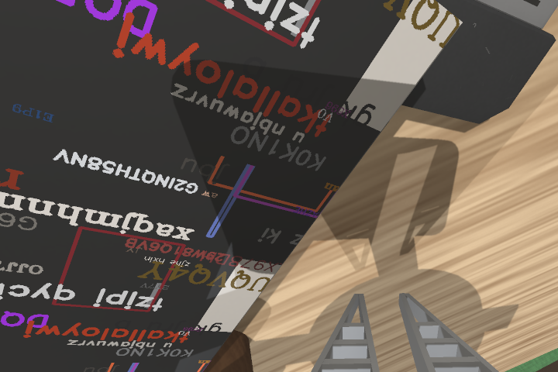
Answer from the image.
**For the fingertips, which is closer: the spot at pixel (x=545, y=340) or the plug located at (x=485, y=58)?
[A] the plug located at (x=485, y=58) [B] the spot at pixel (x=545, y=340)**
A

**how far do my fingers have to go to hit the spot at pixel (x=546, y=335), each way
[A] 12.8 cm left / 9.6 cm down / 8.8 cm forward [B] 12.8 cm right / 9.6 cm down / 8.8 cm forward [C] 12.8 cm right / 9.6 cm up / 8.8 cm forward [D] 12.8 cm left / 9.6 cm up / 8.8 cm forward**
B

